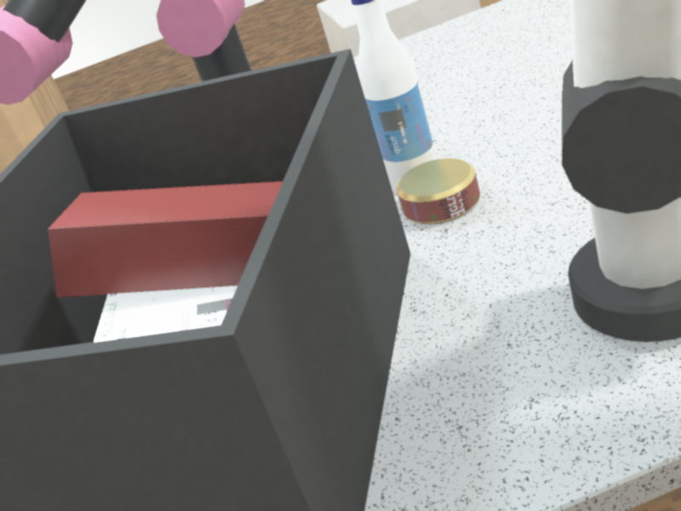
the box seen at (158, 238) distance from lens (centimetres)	67
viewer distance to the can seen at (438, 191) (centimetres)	93
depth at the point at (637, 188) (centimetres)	64
